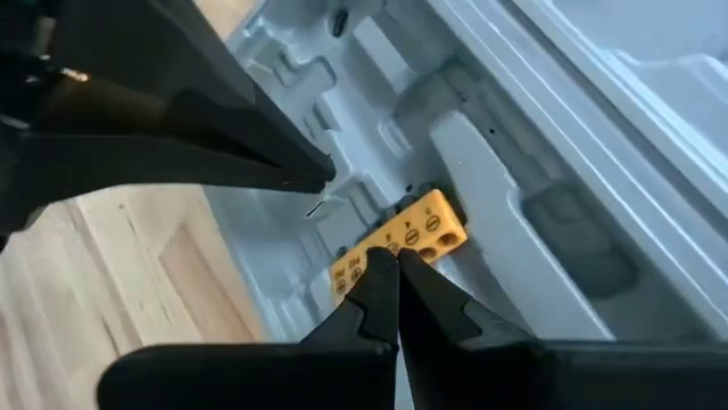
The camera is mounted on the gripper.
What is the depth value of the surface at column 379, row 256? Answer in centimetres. 9.8 cm
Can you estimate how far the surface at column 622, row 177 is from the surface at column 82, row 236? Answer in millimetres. 307 mm
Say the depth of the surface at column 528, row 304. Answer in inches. 3.7 in
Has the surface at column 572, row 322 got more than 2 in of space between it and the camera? yep
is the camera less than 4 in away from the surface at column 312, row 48 nope
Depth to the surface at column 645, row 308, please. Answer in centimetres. 8.5 cm
